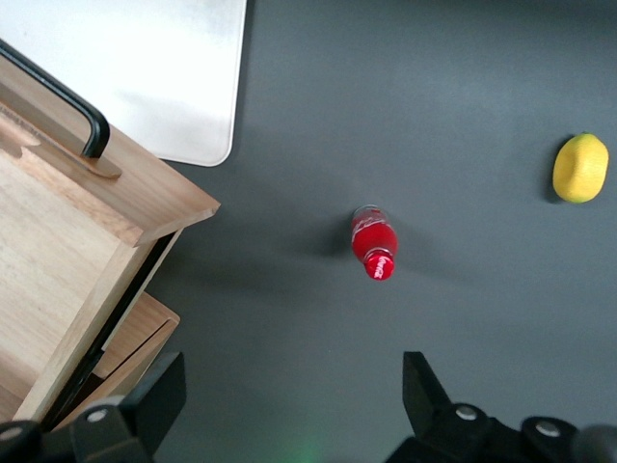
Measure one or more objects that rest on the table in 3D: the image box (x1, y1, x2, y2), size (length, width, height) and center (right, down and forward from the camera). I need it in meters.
1. red bottle: [352, 205, 398, 281], [0.046, 0.041, 0.192], [0.076, 0.000, 0.441] m
2. yellow lemon: [552, 132, 609, 203], [0.082, 0.043, 0.053], [0.340, -0.082, 0.464] m

